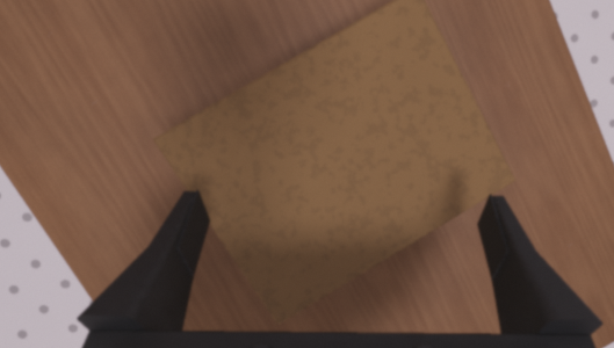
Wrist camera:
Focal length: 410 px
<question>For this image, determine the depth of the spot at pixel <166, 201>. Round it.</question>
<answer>It's 17 cm away.</answer>
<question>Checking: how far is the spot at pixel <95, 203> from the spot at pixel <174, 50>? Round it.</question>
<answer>Straight line: 7 cm.</answer>
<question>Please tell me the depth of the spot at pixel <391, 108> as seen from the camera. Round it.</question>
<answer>It's roughly 14 cm from the lens.</answer>
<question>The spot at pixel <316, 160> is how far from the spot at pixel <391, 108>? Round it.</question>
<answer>Looks like 3 cm.</answer>
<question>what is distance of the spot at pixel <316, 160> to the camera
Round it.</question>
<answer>The depth is 14 cm.</answer>
